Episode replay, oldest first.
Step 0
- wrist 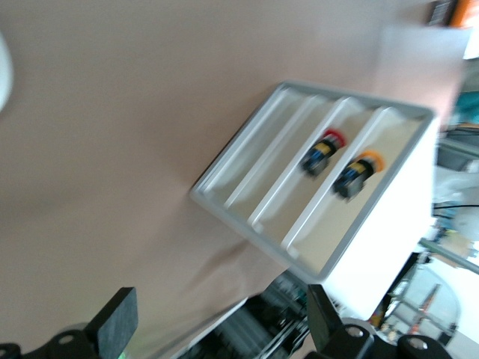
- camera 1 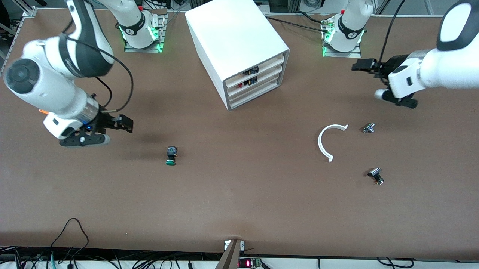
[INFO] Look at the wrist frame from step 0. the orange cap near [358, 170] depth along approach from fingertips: 0.239m
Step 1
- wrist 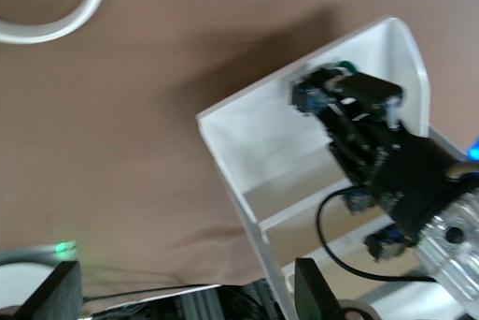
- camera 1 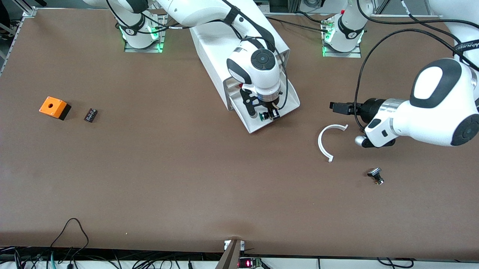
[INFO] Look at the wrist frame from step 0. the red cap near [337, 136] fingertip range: 0.349m
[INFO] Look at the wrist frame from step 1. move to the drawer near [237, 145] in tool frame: 0.042m to the right; 0.016m up; 0.308m forward
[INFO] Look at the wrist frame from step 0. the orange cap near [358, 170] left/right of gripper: right
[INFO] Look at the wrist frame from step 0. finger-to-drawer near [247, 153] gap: 0.383m
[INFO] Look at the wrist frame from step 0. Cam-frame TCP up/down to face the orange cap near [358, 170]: up
